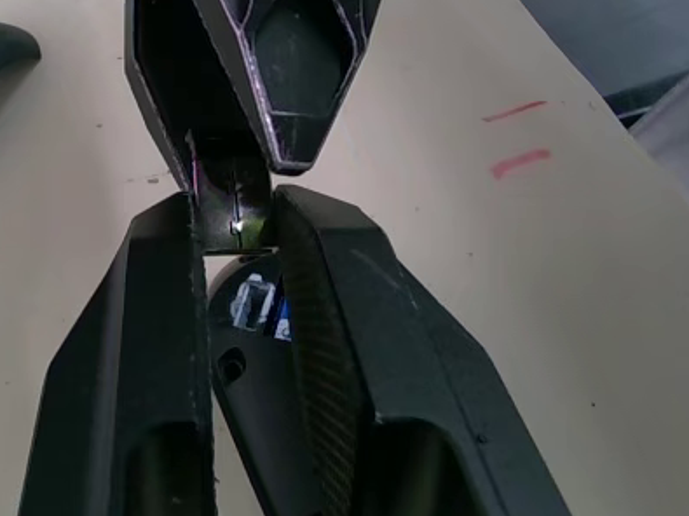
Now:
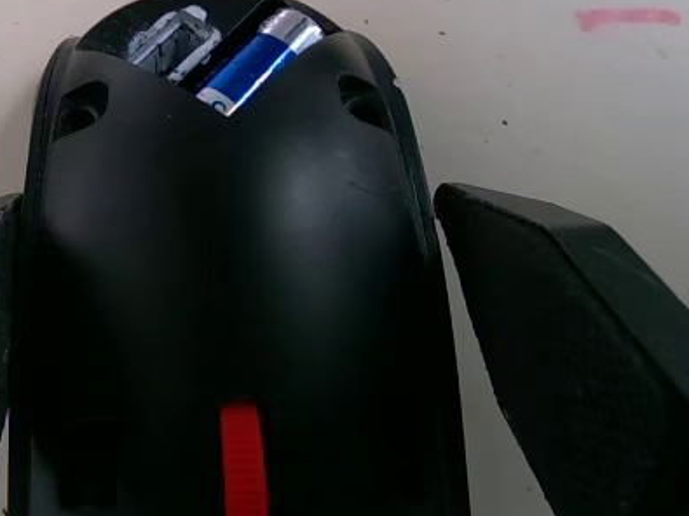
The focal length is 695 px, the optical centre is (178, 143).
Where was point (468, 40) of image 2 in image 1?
[431, 210]
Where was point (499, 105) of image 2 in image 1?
[460, 245]
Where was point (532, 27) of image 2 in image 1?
[465, 187]
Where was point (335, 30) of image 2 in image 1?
hidden
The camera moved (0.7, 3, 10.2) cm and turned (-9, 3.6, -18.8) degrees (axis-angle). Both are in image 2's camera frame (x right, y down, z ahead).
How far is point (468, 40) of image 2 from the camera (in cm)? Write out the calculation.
Same point in image 1: (431, 210)
Lens distortion: small
With the camera's turn undone = (431, 210) rotated by (9, -3.6, 18.8) degrees = (364, 171)
Parallax in y = 171 − 40 = 131 px
Pixels from centre = 171 − 143 = 28 px
Depth = (focal length × move down − pixels from centre × move ahead) ÷ parallax = (695 × 3 − 28 × 10.2) ÷ 131 = (2085 − 285.6) ÷ 131 = 1799.4 ÷ 131 = 13.7 cm
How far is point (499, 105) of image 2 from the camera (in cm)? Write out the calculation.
Same point in image 1: (460, 245)
Lens distortion: small
With the camera's turn undone = (460, 245) rotated by (9, -3.6, 18.8) degrees = (378, 211)
Parallax in x = 378 − 499 = -121 px
Pixels from centre = 378 − 178 = 200 px
Depth = (focal length × move right − pixels from centre × move ahead) ÷ parallax = (695 × 0.7 − 200 × 10.2) ÷ (-121) = (486.5 − 2040) ÷ (-121) = -1553.5 ÷ (-121) = 12.8 cm
